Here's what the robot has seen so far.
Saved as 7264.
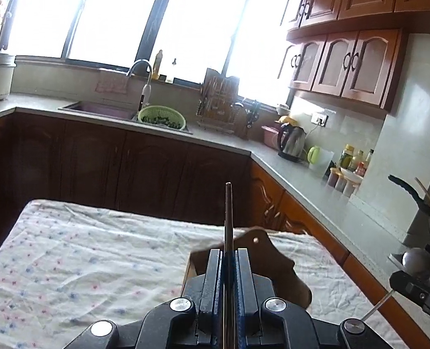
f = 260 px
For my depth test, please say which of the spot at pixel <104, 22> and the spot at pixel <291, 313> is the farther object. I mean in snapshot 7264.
Farther: the spot at pixel <104, 22>
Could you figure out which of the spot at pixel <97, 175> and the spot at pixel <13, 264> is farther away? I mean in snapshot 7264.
Looks like the spot at pixel <97, 175>.
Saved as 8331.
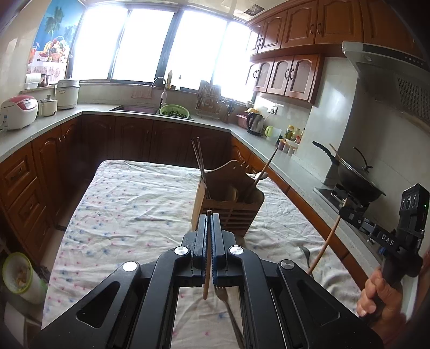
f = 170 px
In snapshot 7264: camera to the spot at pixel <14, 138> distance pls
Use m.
It's about 1.13 meters away.
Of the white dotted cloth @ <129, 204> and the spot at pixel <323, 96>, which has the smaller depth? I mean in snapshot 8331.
the white dotted cloth @ <129, 204>
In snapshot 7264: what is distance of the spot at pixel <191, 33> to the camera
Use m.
The camera is 1.86 meters from the spot at pixel <191, 33>.
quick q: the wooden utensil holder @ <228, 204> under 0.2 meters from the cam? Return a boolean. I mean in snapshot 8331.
False
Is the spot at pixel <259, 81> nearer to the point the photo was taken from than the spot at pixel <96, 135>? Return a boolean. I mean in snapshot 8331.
False
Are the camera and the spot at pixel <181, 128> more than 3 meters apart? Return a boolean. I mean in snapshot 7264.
False
